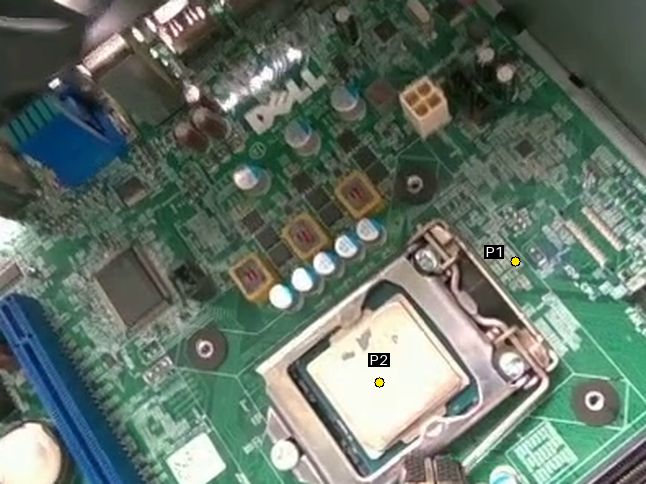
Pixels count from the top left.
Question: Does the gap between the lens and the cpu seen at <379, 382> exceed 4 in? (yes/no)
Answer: Yes.

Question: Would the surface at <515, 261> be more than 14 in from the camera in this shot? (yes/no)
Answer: No.

